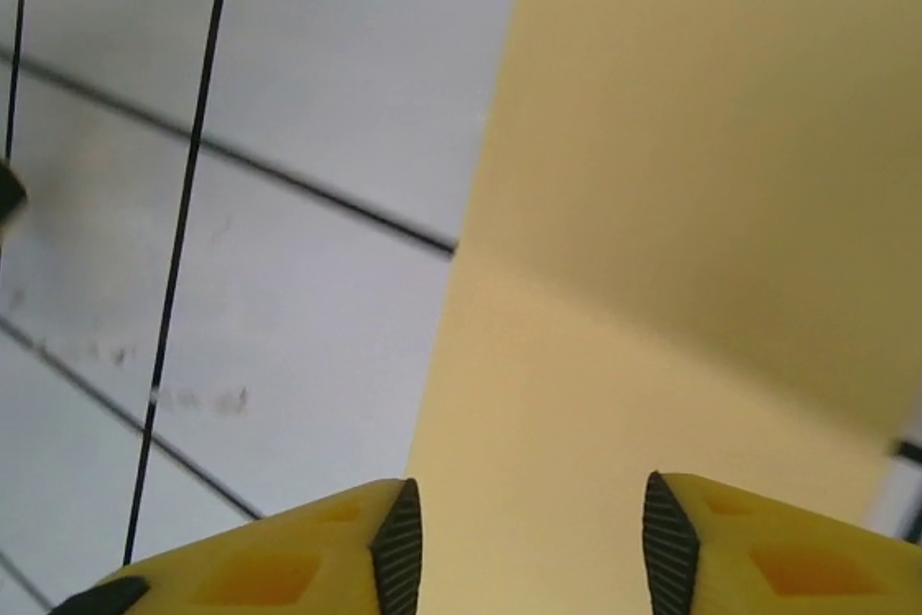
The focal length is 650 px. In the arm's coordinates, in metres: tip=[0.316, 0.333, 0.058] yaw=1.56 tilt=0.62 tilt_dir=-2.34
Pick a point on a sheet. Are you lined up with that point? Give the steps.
Sheet: at (700, 247)
Spot straight below the gripper: (636, 424)
Offset right in the image ≈ 0.014 m
Offset up in the image ≈ 0.036 m
Image right, in the arm's axes = (cos(yaw), sin(yaw)) = (cos(1.56), sin(1.56)) = (0.011, 1.000)
Image up, in the arm's axes = (-sin(yaw), cos(yaw)) = (-1.000, 0.011)
Move = offset right × image right + offset up × image up = 0.014 × (0.011, 1.000) + 0.036 × (-1.000, 0.011) = (-0.036, 0.014) m
New position = tip + move = (0.316, 0.333) + (-0.036, 0.014) = (0.280, 0.347) m
Distance to move = √((-0.036)² + 0.014²) = 0.039 m
Lined up (within 0.02 m)? 0.039 ≥ 0.02, so no
